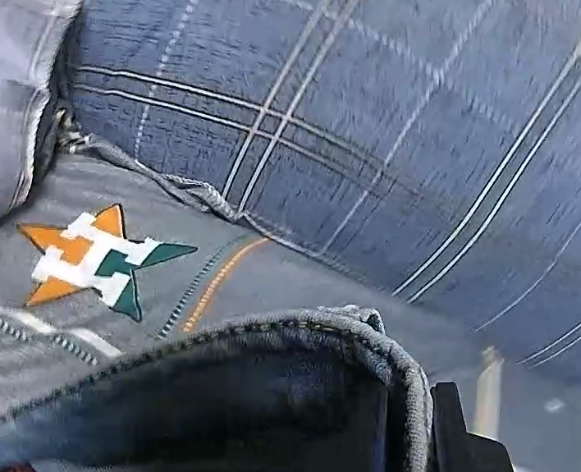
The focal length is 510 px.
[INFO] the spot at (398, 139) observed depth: 12.0 inches
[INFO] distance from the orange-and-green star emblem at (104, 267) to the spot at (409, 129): 7.9 inches
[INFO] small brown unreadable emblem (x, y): small brown unreadable emblem not found
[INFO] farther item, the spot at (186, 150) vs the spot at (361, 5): the spot at (186, 150)
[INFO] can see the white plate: no
